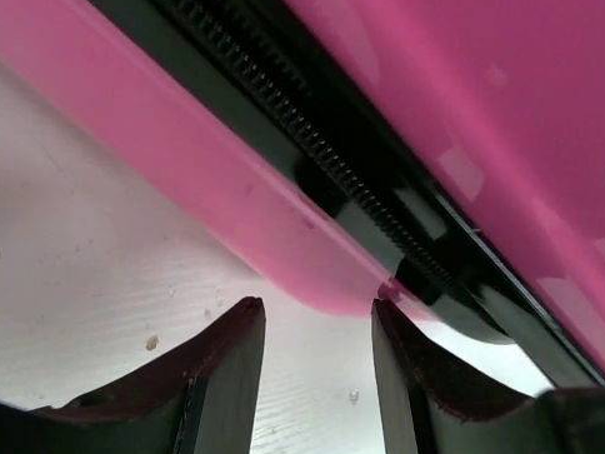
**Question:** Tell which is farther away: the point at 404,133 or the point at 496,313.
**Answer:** point at 496,313

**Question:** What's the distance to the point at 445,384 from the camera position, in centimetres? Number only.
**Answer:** 7.8

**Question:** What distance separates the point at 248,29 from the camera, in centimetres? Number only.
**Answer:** 8.5

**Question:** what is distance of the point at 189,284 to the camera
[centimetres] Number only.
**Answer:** 19.5

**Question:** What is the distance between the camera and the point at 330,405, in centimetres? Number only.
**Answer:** 23.2

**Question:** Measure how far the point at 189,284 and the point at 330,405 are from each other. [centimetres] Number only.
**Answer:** 9.4

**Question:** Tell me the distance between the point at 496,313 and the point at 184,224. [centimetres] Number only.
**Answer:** 12.6

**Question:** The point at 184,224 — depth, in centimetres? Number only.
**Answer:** 19.6

